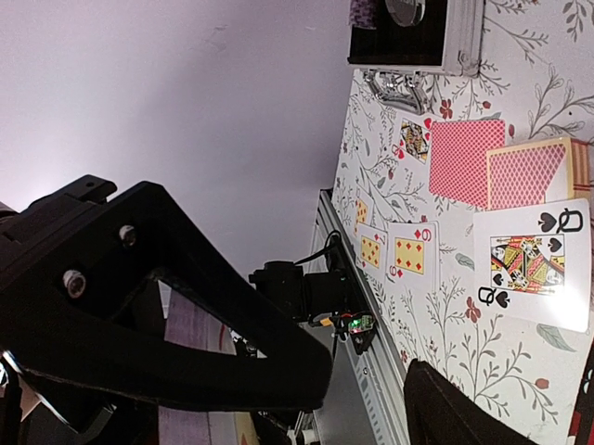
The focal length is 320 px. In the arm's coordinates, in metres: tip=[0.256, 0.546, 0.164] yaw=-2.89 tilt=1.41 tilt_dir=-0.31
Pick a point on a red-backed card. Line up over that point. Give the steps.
Red-backed card: pixel (460, 147)
Going straight down, the gripper lands at: (555, 324)
Gap right in the picture ~ -0.090 m
Gap up in the picture ~ 0.121 m
Picture right, in the arm's axes = (cos(yaw), sin(yaw)) = (cos(-2.89), sin(-2.89)) = (-0.969, -0.249)
Picture up, in the arm's axes = (-sin(yaw), cos(yaw)) = (0.249, -0.969)
Move = gap right * picture right + gap up * picture up = -0.090 * (-0.969, -0.249) + 0.121 * (0.249, -0.969) = (0.117, -0.095) m
Goal = tip + move = (0.256, 0.546) + (0.117, -0.095) = (0.373, 0.451) m
Length of the move = sqrt(0.117**2 + (-0.095)**2) = 0.151 m
Lined up already (within 0.02 m)? 0.151 >= 0.02, so no
